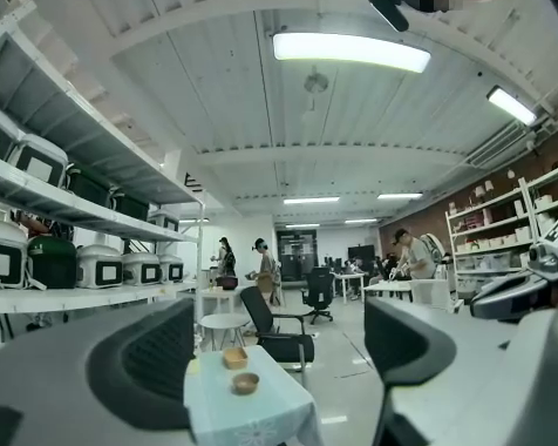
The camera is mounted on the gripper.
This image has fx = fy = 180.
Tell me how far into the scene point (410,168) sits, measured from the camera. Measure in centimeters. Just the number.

304.9

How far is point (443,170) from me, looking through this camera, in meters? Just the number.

3.037

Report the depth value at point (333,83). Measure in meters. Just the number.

1.461

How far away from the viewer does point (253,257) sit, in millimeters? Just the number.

5163

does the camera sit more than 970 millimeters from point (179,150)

yes

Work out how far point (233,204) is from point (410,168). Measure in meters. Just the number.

4.197

